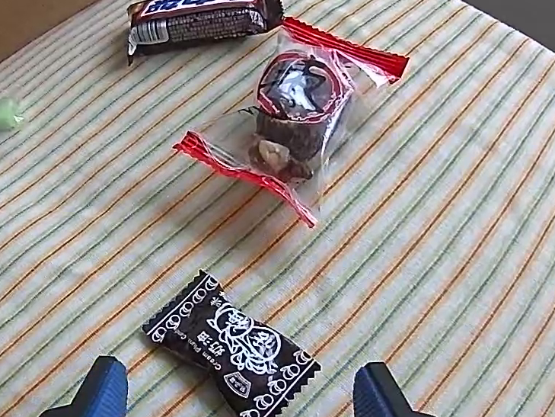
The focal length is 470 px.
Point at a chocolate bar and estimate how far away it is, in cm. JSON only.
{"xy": [234, 9], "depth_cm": 19.4}
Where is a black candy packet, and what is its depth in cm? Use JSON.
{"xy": [256, 367], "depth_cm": 13.6}
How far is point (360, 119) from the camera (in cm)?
17.9
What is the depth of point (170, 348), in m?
0.145
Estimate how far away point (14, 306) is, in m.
0.158
